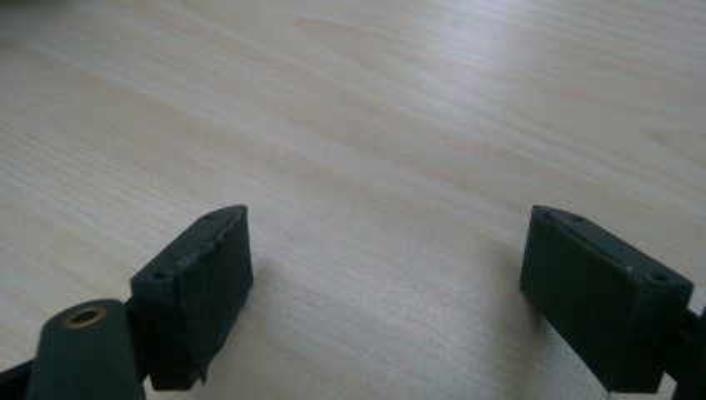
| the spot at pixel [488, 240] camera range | 109 mm |
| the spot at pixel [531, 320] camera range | 98 mm |
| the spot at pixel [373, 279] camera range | 103 mm |
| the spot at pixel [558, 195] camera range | 117 mm |
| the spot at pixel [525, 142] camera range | 127 mm |
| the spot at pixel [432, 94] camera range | 138 mm |
